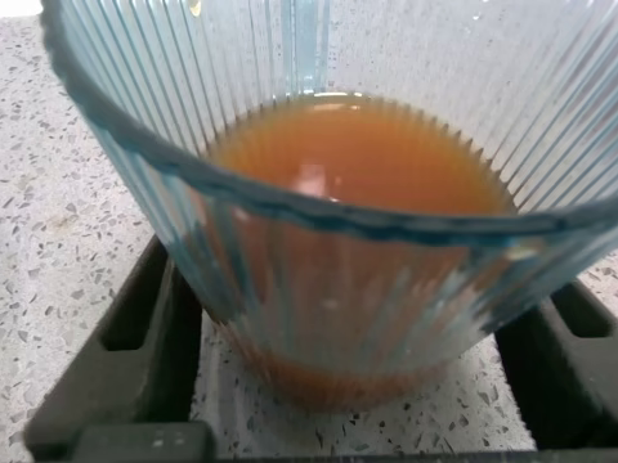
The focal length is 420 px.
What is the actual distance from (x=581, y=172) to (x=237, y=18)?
3.41 inches

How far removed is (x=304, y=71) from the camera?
4.78 inches

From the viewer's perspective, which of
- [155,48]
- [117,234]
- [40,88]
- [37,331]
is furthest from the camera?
[40,88]

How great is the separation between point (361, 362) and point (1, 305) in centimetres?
12.9

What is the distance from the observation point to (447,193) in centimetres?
10.7

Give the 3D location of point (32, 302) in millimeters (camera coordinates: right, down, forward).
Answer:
(-92, 24, 138)

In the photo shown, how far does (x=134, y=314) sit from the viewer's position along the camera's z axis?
8.3 centimetres

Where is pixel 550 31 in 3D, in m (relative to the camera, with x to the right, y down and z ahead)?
(0.055, -0.046, 0.094)

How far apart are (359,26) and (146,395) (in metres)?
0.105

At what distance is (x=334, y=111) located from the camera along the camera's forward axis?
122 mm

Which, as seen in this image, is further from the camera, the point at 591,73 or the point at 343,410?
the point at 343,410

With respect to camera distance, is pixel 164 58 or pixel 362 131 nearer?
pixel 164 58

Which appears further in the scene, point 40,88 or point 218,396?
point 40,88

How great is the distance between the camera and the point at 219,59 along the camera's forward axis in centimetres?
10.2

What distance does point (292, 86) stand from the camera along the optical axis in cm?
12.3

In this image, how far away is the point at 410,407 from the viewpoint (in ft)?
0.405

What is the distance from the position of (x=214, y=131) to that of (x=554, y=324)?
0.088 m

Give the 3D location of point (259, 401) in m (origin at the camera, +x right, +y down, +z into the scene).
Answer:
(-0.015, 0.050, 0.123)

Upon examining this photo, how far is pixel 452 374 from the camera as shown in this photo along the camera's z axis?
0.129 m

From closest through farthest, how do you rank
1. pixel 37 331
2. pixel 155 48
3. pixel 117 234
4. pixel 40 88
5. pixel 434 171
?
1. pixel 155 48
2. pixel 434 171
3. pixel 37 331
4. pixel 117 234
5. pixel 40 88

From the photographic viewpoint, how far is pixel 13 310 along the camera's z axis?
136mm

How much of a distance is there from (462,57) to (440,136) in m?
0.021

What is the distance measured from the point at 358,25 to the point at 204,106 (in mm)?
50
